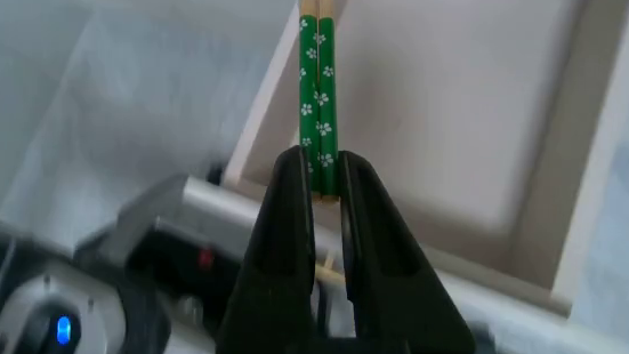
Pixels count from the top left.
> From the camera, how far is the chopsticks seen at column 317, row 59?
15.9 cm
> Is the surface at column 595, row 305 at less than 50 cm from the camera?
No
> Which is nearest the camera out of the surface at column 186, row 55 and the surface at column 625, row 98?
The surface at column 625, row 98
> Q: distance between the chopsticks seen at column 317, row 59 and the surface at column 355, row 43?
46.3 cm
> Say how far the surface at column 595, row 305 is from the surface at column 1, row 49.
156.9 cm
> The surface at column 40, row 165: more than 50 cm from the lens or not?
Yes
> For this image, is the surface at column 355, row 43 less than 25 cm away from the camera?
No
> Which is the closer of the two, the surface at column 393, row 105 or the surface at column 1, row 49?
The surface at column 393, row 105
